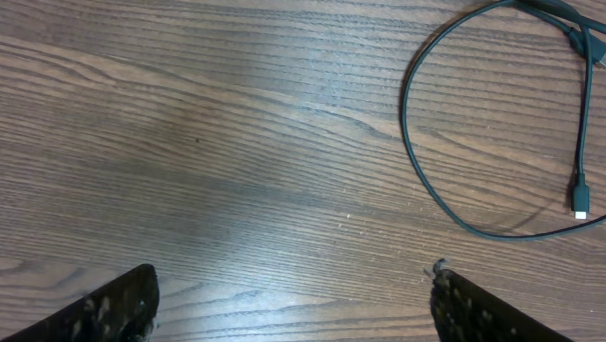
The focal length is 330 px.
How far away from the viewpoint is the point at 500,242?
0.994 feet

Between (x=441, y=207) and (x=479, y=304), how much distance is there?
228 mm

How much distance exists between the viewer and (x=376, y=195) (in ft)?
0.900

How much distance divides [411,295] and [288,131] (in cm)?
19.2

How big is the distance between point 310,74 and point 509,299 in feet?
0.954

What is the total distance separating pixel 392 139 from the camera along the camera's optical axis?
0.869 ft

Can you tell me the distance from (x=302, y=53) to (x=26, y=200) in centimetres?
23.1

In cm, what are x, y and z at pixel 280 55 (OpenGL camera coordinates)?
(-1.7, 8.5, -23.8)

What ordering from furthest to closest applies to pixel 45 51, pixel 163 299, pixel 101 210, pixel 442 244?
pixel 442 244, pixel 163 299, pixel 101 210, pixel 45 51

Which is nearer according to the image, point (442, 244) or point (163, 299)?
point (163, 299)

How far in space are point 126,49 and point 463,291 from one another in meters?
0.244

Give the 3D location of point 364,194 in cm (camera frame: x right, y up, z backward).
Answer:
(5.2, -2.0, -27.3)

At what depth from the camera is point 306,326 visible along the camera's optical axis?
295 mm

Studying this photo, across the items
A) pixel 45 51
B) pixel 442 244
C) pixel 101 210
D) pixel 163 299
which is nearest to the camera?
pixel 45 51

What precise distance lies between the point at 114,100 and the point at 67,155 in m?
0.054

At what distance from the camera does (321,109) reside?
25.1 cm

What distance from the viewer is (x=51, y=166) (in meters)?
0.232

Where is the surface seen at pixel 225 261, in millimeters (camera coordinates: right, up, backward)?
(-65, -75, -269)

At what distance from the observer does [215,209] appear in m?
0.257

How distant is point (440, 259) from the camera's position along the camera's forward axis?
0.977 feet

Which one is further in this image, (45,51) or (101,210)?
(101,210)

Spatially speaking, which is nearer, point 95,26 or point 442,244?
point 95,26

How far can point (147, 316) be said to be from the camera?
0.294 ft
